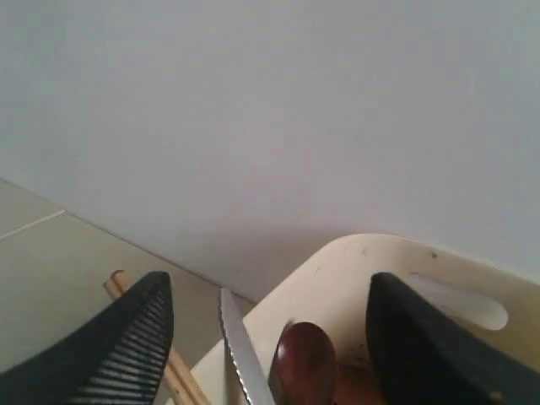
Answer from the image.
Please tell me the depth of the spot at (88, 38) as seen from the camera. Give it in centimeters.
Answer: 46.6
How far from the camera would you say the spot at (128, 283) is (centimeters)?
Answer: 21.1
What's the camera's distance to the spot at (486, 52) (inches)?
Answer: 9.8
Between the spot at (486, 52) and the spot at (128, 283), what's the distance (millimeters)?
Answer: 241
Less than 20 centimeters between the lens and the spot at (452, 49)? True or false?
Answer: False
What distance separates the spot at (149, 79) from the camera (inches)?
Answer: 17.1
